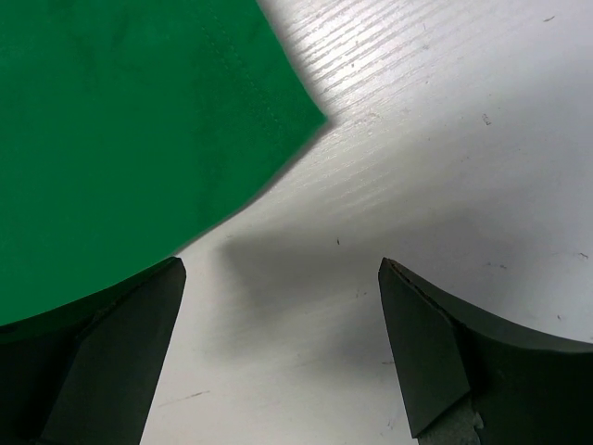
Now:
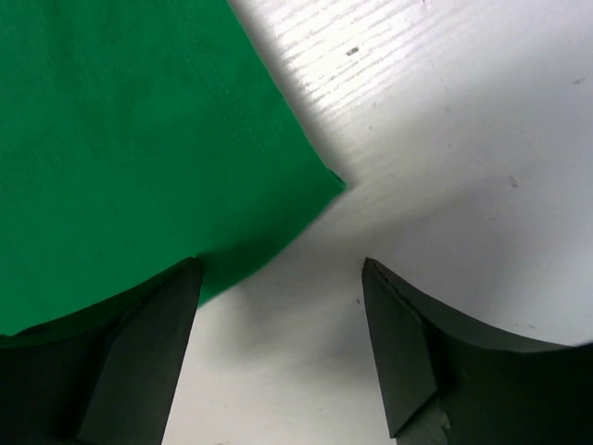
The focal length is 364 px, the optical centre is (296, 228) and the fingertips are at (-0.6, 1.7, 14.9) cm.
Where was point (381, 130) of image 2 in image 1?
[364, 67]
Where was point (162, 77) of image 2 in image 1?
[155, 9]
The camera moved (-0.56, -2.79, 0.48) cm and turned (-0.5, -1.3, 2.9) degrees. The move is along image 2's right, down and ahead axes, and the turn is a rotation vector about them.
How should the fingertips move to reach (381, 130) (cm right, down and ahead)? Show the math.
Match in image 1: (364, 67)
Lens distortion: small
With the camera's turn undone = (364, 67) rotated by (0.5, 1.3, -2.9) degrees = (364, 59)
Disparity in y = 59 - 130 = -71 px
Pixels from centre = 59 - 228 = -169 px
Depth = (focal length * move down - pixels from centre * move ahead) / disparity = (364 * (-2.79) - (-169) * 0.48) / (-71) = (-1015.56 - (-81.12)) / (-71) = -934.44 / (-71) = 13.2 cm
Right of the camera = (x - centre x) * depth / focal length = (381 - 296) * 13.2 / 364 = 3.1 cm
Down from the camera = (y - centre y) * depth / focal length = (130 - 228) * 13.2 / 364 = -3.6 cm
Offset = (right, down, depth) - fingertips = (3.1, -3.6, 13.2) - (-0.6, 1.7, 14.9) = (3.7, -5.3, -1.7) cm
Would closing now pinch that exact spot? no
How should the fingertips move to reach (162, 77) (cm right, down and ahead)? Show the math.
Match in image 1: (155, 9)
Lens distortion: small
With the camera's turn undone = (155, 9) rotated by (0.5, 1.3, -2.9) degrees = (153, 14)
Disparity in y = 14 - 77 = -63 px
Pixels from centre = 14 - 228 = -214 px
Depth = (focal length * move down - pixels from centre * move ahead) / disparity = (364 * (-2.79) - (-214) * 0.48) / (-63) = (-1015.56 - (-102.72)) / (-63) = -912.84 / (-63) = 14.5 cm
Right of the camera = (x - centre x) * depth / focal length = (162 - 296) * 14.5 / 364 = -5.3 cm
Down from the camera = (y - centre y) * depth / focal length = (77 - 228) * 14.5 / 364 = -6.0 cm
Offset = (right, down, depth) - fingertips = (-5.3, -6.0, 14.5) - (-0.6, 1.7, 14.9) = (-4.7, -7.7, -0.4) cm
Would closing now pinch that exact spot? no
